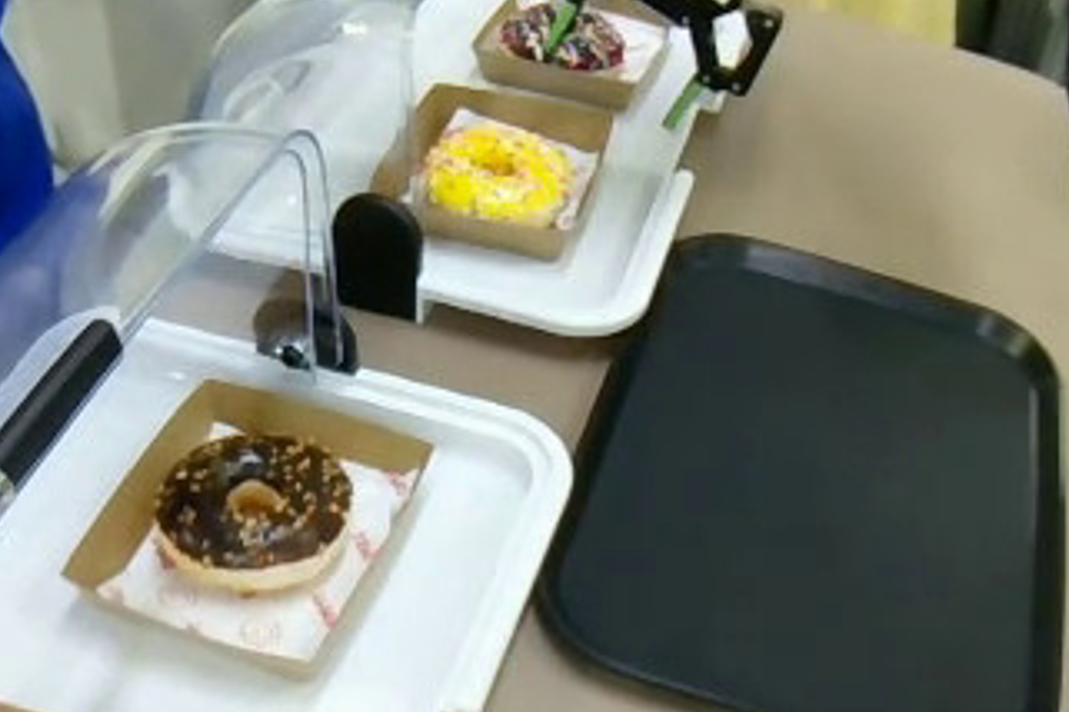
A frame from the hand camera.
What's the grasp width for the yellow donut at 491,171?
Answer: 9.3cm
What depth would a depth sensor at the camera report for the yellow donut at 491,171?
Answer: 74.0cm
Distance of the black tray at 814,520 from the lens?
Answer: 60.2cm
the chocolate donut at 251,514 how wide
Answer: 9.0cm
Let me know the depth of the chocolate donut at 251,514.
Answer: 56.9cm
